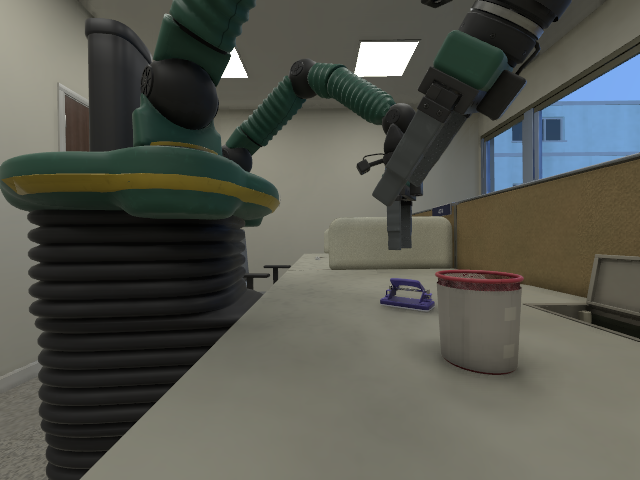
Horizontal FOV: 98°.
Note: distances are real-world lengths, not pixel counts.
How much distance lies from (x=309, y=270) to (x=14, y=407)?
1794mm

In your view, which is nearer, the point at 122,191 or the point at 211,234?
the point at 122,191

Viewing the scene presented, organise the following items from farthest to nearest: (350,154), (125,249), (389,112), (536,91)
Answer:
1. (350,154)
2. (536,91)
3. (389,112)
4. (125,249)

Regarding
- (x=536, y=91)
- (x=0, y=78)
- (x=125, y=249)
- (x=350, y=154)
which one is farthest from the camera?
(x=350, y=154)

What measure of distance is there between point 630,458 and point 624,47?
130.39 inches

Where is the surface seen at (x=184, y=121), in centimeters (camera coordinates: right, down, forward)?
(-21.3, -18.6, 43.4)

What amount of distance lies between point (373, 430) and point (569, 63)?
3757 millimetres

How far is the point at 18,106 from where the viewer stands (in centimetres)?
175.1

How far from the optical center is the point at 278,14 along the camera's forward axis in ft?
7.714

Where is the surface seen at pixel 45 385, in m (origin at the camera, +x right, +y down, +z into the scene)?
(-0.513, 0.272, 0.516)

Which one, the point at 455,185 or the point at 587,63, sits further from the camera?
the point at 455,185

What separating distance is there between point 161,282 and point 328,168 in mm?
3775

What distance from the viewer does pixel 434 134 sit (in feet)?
0.806

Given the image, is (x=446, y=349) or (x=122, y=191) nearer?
(x=446, y=349)

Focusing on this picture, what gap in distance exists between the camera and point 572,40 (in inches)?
100.44

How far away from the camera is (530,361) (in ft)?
1.031

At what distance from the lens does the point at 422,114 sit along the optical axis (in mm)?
245

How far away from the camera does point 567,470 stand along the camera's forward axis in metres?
0.168

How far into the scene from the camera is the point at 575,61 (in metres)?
2.524

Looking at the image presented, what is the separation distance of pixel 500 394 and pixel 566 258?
0.636m

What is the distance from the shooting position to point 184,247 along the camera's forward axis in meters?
0.489

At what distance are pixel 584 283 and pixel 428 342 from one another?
54.0cm

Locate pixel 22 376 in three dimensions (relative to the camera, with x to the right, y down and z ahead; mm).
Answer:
(-1874, 860, 1743)
